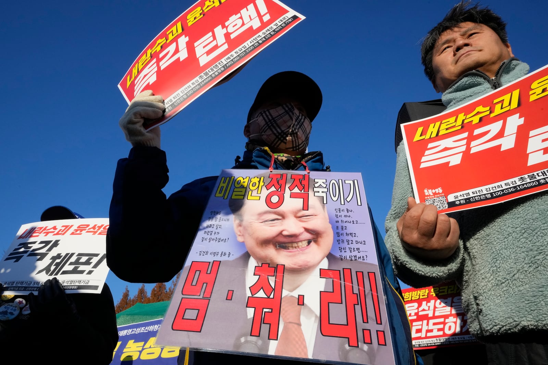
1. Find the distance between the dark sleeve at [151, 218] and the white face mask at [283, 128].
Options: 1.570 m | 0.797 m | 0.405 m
0.405 m
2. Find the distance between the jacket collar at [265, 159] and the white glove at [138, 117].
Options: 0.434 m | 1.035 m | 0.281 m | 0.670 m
0.281 m
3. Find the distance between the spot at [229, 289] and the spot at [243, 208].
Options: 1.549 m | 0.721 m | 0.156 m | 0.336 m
0.156 m
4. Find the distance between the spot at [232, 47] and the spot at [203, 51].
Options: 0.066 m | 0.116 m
0.066 m
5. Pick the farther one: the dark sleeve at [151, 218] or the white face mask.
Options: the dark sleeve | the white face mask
the white face mask
